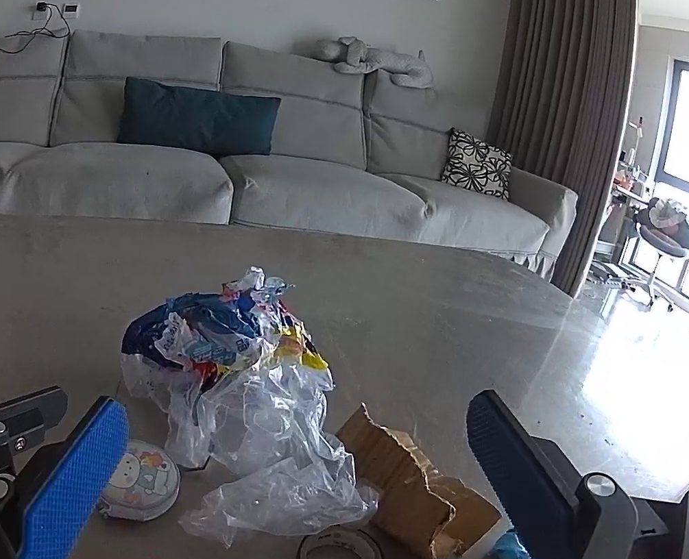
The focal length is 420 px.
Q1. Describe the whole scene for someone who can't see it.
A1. A gripper with two jaws is held over a grey surface with crumpled plastic packaging, a torn piece of cardboard and a small round case with a cartoon design. Behind it is a long grey sofa with cushions and a plush toy on its back. On the right, a curtain hangs beside a bright area with a chair and a window.

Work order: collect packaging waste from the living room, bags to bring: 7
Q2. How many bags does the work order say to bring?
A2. 7 bags

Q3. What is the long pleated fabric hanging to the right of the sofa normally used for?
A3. Covering a window or blocking light

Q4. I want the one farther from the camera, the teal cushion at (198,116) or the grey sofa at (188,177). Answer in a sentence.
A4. My answer is the teal cushion.

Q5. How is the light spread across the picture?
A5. Bright daylight from the right leaves a strong glare on that side, while the rest is more softly lit.

